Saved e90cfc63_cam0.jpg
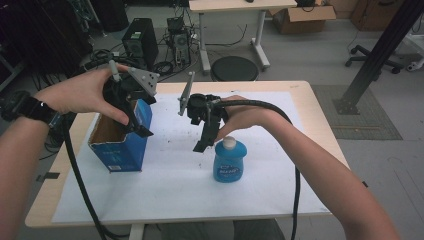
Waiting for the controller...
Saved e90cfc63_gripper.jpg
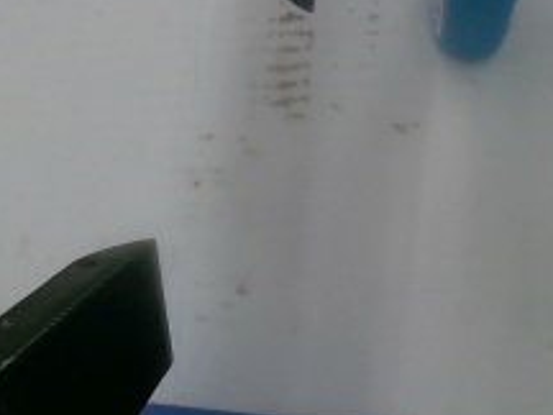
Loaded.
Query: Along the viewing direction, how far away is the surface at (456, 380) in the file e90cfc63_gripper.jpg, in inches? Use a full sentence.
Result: As far as I can tell, the surface at (456, 380) in the file e90cfc63_gripper.jpg is 12.8 inches from the camera.
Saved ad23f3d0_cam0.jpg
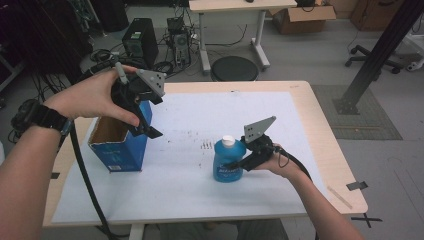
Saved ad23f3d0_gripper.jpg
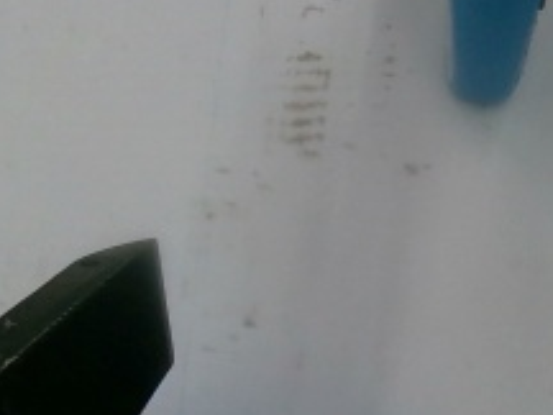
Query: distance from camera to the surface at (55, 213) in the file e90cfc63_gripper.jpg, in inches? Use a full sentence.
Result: The distance between the lens and the surface at (55, 213) in the file e90cfc63_gripper.jpg is 15.8 inches.
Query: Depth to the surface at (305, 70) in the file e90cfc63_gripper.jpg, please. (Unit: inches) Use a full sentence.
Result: The surface at (305, 70) in the file e90cfc63_gripper.jpg appears at a camera distance of 14.6 inches.
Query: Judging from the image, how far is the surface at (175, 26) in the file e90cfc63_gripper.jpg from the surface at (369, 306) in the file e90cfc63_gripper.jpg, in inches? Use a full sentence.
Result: The surface at (175, 26) in the file e90cfc63_gripper.jpg and the surface at (369, 306) in the file e90cfc63_gripper.jpg sit about 8.9 inches from each other.
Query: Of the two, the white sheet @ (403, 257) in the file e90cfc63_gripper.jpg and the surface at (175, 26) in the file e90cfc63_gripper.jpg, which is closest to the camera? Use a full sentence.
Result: Between the white sheet @ (403, 257) in the file e90cfc63_gripper.jpg and the surface at (175, 26) in the file e90cfc63_gripper.jpg, the one that comes first in depth is the white sheet @ (403, 257) in the file e90cfc63_gripper.jpg.
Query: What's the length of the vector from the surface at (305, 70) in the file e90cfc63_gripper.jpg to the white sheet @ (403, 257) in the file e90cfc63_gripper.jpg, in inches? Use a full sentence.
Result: The segment joining the surface at (305, 70) in the file e90cfc63_gripper.jpg and the white sheet @ (403, 257) in the file e90cfc63_gripper.jpg has a length of 5.4 inches.
